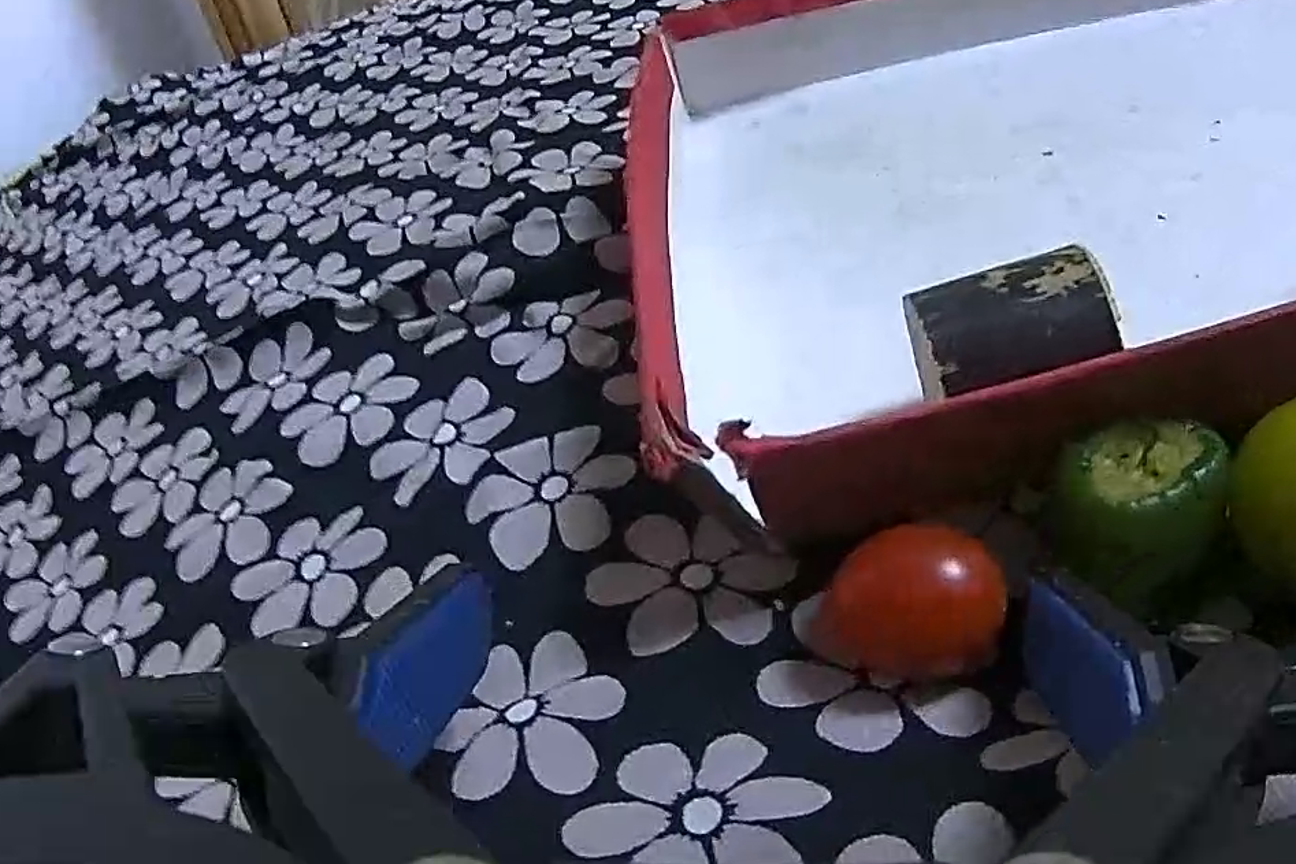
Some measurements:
(1) Would turning the camera right swing it away from or toward the red cherry tomato seen at 917,600? Return JSON.
Solution: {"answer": "toward"}
(2) Pushing the red-rimmed white tray seen at 1169,93 from its right side in the image, would it travel toward the middle or the edge of the photo? Return JSON.
Solution: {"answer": "the middle"}
